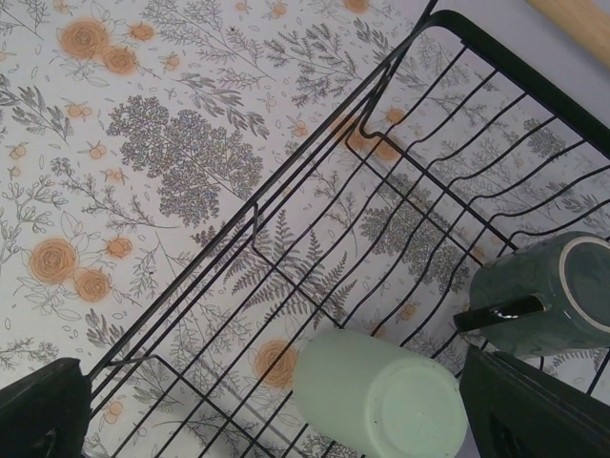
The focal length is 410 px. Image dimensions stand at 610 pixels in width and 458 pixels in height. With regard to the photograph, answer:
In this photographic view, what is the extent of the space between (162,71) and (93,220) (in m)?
0.16

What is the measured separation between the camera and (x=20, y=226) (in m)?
0.34

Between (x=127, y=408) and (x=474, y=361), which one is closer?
(x=474, y=361)

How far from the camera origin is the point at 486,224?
43.0 cm

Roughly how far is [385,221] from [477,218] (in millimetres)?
99

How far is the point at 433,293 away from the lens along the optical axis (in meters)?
0.41

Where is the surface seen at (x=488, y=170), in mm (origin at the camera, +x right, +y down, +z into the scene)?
(195, -62, 450)

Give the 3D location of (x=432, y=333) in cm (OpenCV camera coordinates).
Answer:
(12.0, 9.9, 39.6)

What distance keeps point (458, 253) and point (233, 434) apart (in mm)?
273

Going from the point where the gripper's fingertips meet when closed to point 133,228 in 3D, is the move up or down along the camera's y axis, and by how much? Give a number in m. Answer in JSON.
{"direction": "up", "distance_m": 0.035}

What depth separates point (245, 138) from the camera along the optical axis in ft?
1.31

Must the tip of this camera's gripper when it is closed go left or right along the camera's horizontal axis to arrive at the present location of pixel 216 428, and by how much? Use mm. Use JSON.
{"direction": "left", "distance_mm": 69}

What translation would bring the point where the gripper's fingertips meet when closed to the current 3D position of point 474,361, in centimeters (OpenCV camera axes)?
(4.4, -0.4, 0.3)

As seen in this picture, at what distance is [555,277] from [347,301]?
16.5 cm

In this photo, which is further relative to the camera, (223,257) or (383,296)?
(383,296)

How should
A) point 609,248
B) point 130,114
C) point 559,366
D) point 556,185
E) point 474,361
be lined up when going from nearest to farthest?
point 474,361, point 609,248, point 130,114, point 559,366, point 556,185

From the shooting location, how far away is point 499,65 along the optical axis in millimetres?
286

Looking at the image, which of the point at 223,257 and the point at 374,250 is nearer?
the point at 223,257

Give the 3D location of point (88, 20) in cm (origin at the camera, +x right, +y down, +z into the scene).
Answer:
(-21.7, -20.9, 39.4)

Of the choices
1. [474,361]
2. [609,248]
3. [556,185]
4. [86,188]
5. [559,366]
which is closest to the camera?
[474,361]

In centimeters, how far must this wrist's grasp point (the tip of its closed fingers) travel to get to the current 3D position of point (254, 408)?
28.2

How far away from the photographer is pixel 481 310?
31.9 cm

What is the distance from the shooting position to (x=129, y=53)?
39.5 cm

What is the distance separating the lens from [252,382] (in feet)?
1.15

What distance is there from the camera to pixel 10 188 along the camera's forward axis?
344mm

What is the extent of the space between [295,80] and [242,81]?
2.19 inches

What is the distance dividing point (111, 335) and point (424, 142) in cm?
35.8
